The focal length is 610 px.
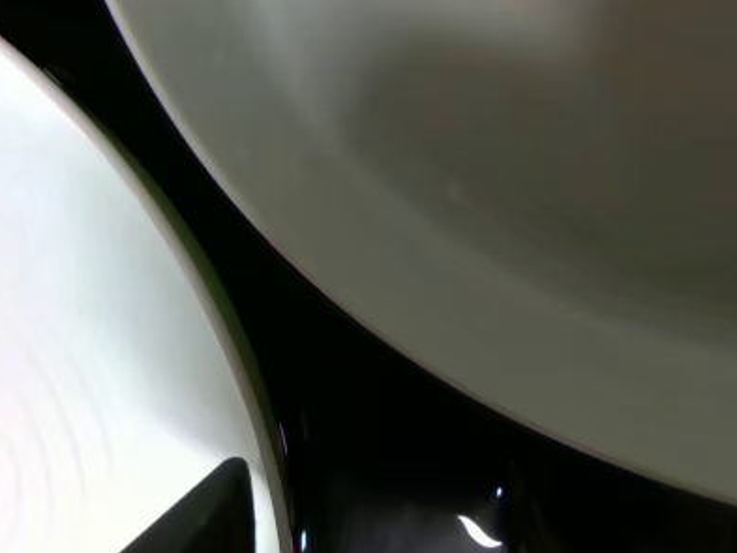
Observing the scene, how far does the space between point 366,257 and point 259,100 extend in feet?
0.084

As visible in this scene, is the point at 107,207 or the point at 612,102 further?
the point at 107,207

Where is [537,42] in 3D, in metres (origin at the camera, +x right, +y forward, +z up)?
(0.022, 0.081, 0.031)

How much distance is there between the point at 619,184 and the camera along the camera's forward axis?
0.083 metres

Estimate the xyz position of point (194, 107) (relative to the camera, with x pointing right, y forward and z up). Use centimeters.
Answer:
(-2.1, 7.4, 2.0)

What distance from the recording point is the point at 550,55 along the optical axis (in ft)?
0.266

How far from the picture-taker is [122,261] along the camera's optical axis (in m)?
0.106

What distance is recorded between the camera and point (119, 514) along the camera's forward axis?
0.385 feet

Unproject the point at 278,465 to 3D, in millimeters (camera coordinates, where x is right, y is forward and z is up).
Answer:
(-15, 103, -32)

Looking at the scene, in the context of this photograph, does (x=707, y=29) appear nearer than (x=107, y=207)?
Yes

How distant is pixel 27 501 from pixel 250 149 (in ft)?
0.312

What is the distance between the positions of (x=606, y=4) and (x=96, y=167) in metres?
0.082

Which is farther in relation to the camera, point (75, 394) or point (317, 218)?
point (75, 394)

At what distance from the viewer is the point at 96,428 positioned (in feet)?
0.376

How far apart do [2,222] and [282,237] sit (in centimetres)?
6.9

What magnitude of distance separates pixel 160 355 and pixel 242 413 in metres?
0.018

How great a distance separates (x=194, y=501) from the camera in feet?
0.252

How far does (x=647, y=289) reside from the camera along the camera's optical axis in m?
0.083

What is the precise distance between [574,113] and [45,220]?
90mm

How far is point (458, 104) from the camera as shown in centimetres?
8.5

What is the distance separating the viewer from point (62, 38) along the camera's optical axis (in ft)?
0.328
